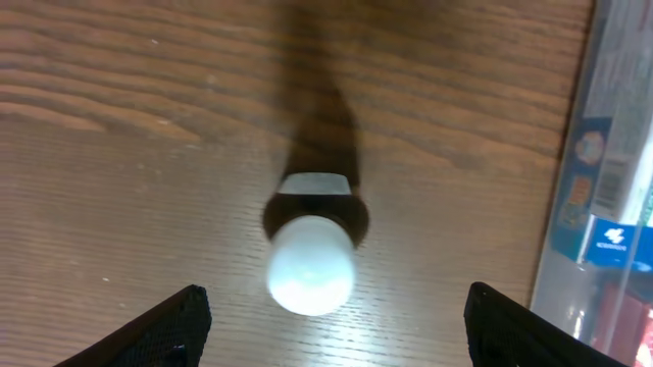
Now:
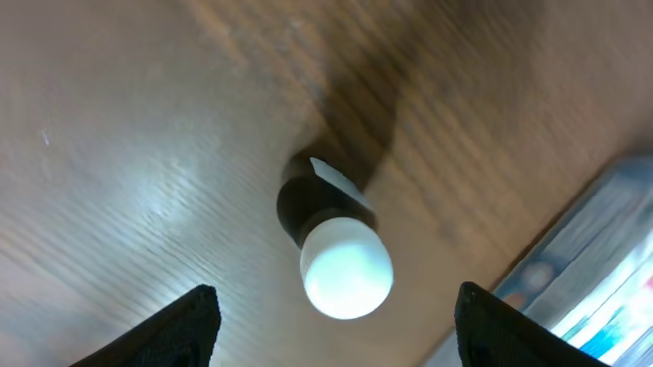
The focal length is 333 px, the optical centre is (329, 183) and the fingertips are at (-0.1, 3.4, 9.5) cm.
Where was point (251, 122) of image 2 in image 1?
[231, 177]
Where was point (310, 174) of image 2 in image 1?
[277, 195]
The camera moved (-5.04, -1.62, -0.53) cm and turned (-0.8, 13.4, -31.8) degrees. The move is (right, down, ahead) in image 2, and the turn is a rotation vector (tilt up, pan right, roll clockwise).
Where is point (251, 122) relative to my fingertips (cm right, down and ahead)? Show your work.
Match in image 1: (231, 177)
Lens distortion: small
Corrected for the turn = (231, 177) rotated by (0.8, -13.4, 31.8) degrees = (164, 93)
Disparity in x = 164 - 251 = -87 px
Pixels from centre = 164 - 329 = -165 px
Depth = (focal length * move right - pixels from centre * move ahead) / disparity = (333 * (-5.04) - (-165) * (-0.53)) / (-87) = (-1678.32 - 87.45) / (-87) = -1765.77 / (-87) = 20.3 cm
Right of the camera = (x - centre x) * depth / focal length = (251 - 329) * 20.3 / 333 = -4.8 cm
Down from the camera = (y - centre y) * depth / focal length = (122 - 183) * 20.3 / 333 = -3.7 cm
Offset = (right, down, depth) - fingertips = (-4.8, -3.7, 20.3) - (-0.1, 3.4, 9.5) = (-4.7, -7.1, 10.8) cm
Between the fingers? no
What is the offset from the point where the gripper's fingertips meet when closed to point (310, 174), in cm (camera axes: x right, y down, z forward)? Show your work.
Match in image 1: (277, 195)
Lens distortion: small
Corrected for the turn = (277, 195) rotated by (0.8, -13.4, 31.8) degrees = (200, 138)
Disparity in x = 200 - 310 = -110 px
Pixels from centre = 200 - 329 = -129 px
Depth = (focal length * move right - pixels from centre * move ahead) / disparity = (333 * (-5.04) - (-129) * (-0.53)) / (-110) = (-1678.32 - 68.37) / (-110) = -1746.69 / (-110) = 15.9 cm
Right of the camera = (x - centre x) * depth / focal length = (310 - 329) * 15.9 / 333 = -0.9 cm
Down from the camera = (y - centre y) * depth / focal length = (174 - 183) * 15.9 / 333 = -0.4 cm
Offset = (right, down, depth) - fingertips = (-0.9, -0.4, 15.9) - (-0.1, 3.4, 9.5) = (-0.8, -3.8, 6.4) cm
Between the fingers? no
